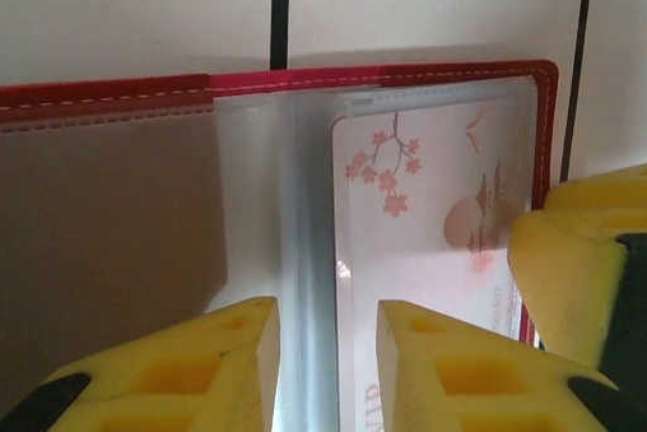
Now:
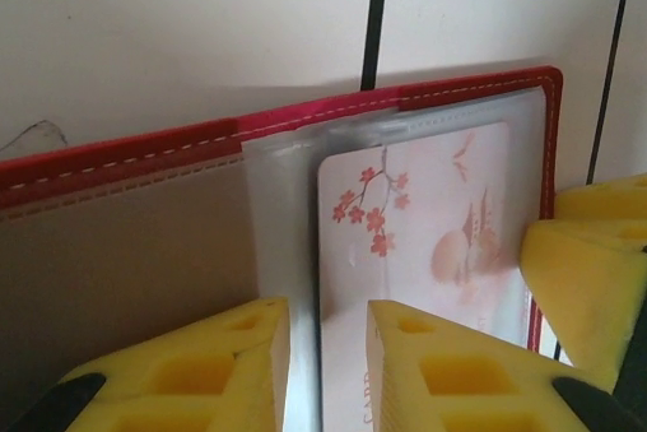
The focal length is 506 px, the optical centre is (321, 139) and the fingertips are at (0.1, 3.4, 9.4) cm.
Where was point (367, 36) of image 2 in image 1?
[272, 15]
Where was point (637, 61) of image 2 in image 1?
[623, 35]
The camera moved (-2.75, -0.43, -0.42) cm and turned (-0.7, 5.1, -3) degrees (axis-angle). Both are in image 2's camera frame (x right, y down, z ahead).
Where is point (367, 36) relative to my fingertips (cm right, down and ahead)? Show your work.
Match in image 1: (272, 15)
Lens distortion: small
Corrected for the turn = (272, 15) rotated by (0.7, -5.1, 3) degrees = (233, 3)
Parallax in x = 233 - 367 = -134 px
Pixels from centre = 233 - 321 = -88 px
Depth = (focal length * move right - pixels from centre * move ahead) / parallax = (506 * (-2.75) - (-88) * (-0.42)) / (-134) = (-1391.5 - 36.96) / (-134) = -1428.46 / (-134) = 10.7 cm
Right of the camera = (x - centre x) * depth / focal length = (367 - 321) * 10.7 / 506 = 1.0 cm
Down from the camera = (y - centre y) * depth / focal length = (36 - 139) * 10.7 / 506 = -2.2 cm
From the fingertips = (right, down, depth) - fingertips = (1.0, -2.2, 10.7) - (0.1, 3.4, 9.4) = (0.9, -5.6, 1.3) cm
Would closing now pinch that exact spot? no
